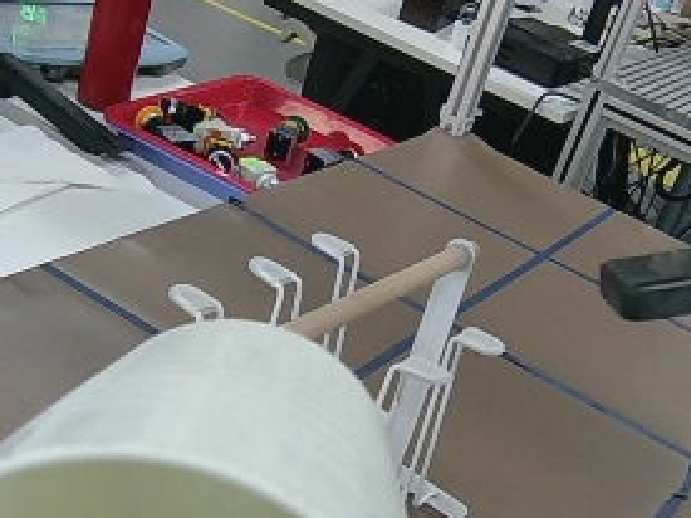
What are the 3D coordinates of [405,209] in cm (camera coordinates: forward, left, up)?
(119.1, -6.2, 5.0)

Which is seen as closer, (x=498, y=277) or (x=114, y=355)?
(x=114, y=355)

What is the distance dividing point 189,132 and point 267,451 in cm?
120.3

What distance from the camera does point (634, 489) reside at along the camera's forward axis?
0.85 m

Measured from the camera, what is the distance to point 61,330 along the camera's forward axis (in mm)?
815

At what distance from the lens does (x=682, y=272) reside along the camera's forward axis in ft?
0.74

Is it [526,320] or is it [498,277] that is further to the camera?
[498,277]

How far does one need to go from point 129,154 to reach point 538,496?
2.165ft

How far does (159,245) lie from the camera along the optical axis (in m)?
0.97

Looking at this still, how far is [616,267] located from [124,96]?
120.6 cm

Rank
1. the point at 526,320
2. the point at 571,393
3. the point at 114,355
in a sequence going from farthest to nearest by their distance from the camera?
the point at 526,320 > the point at 571,393 > the point at 114,355

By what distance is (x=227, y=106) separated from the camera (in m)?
1.42

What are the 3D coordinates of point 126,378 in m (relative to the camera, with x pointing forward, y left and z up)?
(0.181, 0.034, -0.019)

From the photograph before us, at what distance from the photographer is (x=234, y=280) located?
952 millimetres

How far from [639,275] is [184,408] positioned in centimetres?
10.5

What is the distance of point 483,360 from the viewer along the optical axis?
0.95 meters

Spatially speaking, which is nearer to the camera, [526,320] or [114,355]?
[114,355]

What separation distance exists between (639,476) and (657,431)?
0.08 metres

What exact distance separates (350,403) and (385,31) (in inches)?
71.92

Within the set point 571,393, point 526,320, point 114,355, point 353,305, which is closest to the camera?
point 353,305

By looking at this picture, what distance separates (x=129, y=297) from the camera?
0.88 m

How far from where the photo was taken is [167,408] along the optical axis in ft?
0.54

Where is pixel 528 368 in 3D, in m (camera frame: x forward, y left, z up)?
(0.966, -0.153, -0.091)
